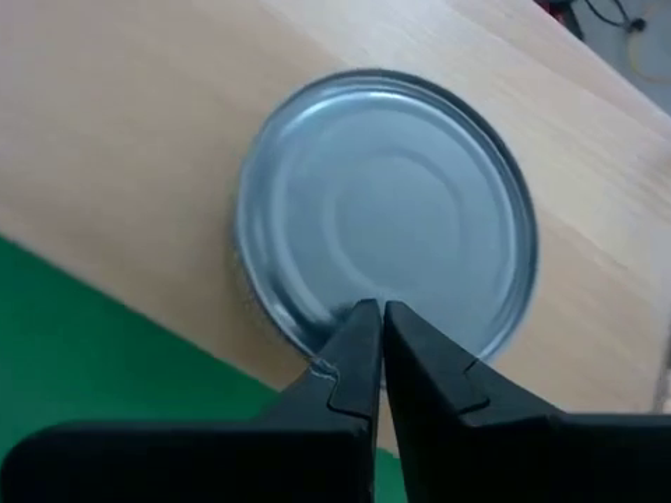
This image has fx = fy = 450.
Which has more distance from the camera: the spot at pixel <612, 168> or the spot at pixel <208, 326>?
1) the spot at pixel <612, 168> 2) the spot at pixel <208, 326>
1
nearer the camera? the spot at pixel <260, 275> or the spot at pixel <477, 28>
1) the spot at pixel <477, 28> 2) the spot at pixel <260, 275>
2
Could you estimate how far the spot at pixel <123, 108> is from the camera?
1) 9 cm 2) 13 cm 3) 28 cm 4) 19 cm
2
